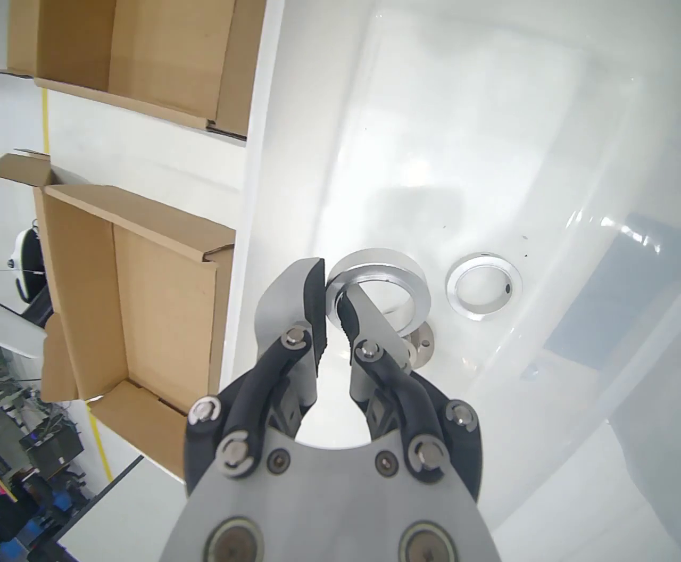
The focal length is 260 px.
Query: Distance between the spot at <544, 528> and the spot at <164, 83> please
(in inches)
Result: Approx. 23.5 in
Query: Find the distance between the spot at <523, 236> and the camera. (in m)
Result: Approx. 0.172 m
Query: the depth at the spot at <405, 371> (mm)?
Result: Approx. 85 mm
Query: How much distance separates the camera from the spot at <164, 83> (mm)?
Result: Approx. 219 mm
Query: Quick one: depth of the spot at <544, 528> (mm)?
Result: Approx. 246 mm
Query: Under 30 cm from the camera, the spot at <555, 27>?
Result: Yes
